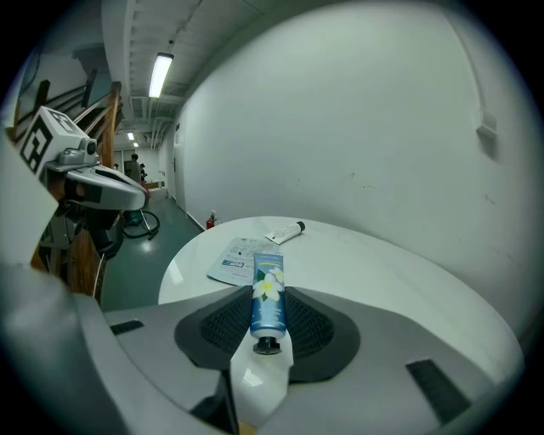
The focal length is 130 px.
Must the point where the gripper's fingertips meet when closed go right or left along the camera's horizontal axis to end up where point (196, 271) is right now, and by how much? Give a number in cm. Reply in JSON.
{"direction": "left", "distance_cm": 12.5}

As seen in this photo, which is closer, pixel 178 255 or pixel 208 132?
pixel 178 255

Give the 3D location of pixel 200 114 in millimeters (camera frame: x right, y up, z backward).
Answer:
(-889, 1427, -1235)

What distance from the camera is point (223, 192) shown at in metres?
1.149

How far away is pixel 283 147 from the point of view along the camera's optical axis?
0.636 metres

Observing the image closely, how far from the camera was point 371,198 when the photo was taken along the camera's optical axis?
0.423 m

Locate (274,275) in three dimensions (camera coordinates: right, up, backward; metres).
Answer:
(0.006, -0.051, -0.123)

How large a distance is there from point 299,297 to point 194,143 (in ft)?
6.944

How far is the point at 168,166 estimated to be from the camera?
2979mm

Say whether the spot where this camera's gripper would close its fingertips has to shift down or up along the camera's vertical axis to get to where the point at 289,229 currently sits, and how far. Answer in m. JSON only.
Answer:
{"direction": "up", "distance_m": 0.038}

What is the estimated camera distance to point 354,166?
440mm

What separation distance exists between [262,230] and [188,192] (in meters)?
2.162

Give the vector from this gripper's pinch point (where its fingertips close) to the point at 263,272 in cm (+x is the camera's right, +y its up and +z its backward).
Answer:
(0.2, 0.5, -1.8)

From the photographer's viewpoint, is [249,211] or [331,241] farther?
[249,211]

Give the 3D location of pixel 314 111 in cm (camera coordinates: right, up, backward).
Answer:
(21.3, 53.6, -47.5)

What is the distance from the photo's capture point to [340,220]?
1.732 feet

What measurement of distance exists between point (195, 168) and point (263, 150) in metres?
1.287

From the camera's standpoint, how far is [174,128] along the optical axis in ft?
7.228

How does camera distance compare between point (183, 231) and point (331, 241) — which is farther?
point (183, 231)

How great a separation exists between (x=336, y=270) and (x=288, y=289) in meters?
0.204

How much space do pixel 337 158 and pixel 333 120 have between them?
0.178m

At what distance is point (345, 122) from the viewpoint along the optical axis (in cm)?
40.8

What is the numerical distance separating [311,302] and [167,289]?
0.705 feet

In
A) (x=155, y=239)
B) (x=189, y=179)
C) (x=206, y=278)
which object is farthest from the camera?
(x=189, y=179)

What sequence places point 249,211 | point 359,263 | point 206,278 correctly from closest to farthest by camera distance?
1. point 206,278
2. point 359,263
3. point 249,211

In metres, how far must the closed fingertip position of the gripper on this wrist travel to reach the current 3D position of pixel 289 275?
0.139

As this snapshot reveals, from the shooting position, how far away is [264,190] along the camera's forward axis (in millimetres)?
795
